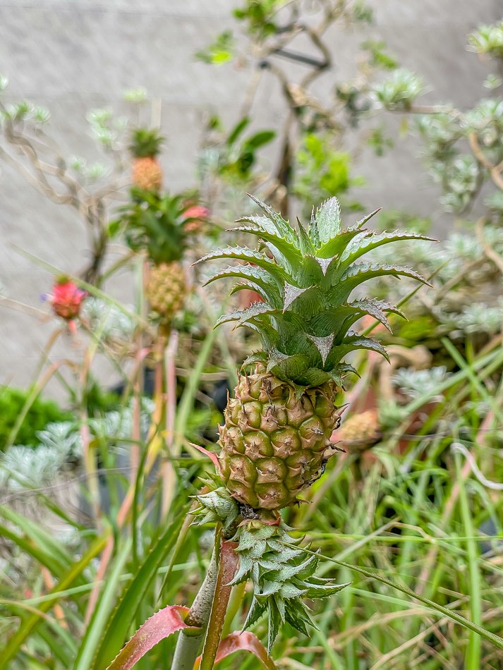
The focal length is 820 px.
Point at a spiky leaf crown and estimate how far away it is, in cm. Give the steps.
Pixel: (308, 291)
Endpoints: (304, 384), (327, 200)
Span in the image = sqrt((327 - 304)**2 + (384 - 200)**2) = 185 px
True span ~ 8.8 cm
Depth = focal length * true span / span in the image = 820 * 8.8 / 185 = 39.0 cm
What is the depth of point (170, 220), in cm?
74.1
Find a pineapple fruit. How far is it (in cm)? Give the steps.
Pixel: (290, 391)
Endpoints: (269, 645), (322, 204)
Span in the image = sqrt((322 - 269)**2 + (645 - 204)**2) = 444 px
True span ~ 21.0 cm
Depth = focal length * true span / span in the image = 820 * 21.0 / 444 = 38.8 cm
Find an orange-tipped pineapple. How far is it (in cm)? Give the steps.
Pixel: (146, 159)
Endpoints: (144, 128), (147, 190)
Span in the image = sqrt((147 - 144)**2 + (190 - 128)**2) = 62 px
True span ~ 6.9 cm
Depth = focal length * true span / span in the image = 820 * 6.9 / 62 = 91.3 cm
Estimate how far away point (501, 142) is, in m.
0.903
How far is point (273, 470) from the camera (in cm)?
38.1
